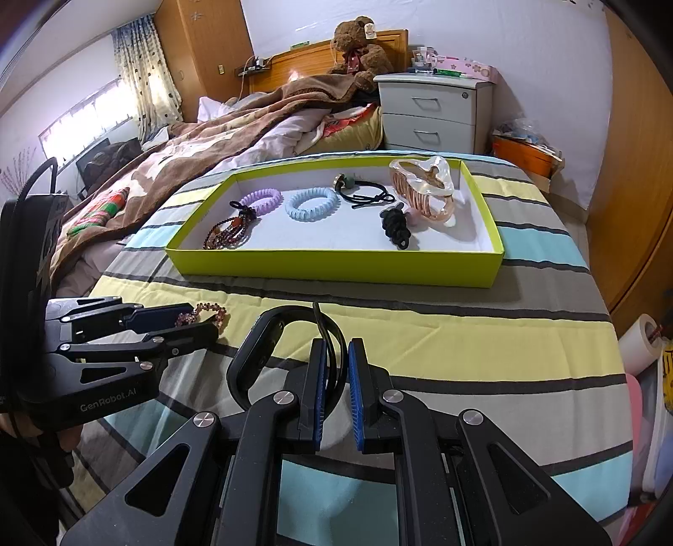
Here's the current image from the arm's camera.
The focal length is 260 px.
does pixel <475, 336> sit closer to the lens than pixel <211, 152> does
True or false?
True

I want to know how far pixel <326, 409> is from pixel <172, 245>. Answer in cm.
20.7

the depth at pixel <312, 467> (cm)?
10.6

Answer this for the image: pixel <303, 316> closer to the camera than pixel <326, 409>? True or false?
False

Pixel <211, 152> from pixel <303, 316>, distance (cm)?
89.1

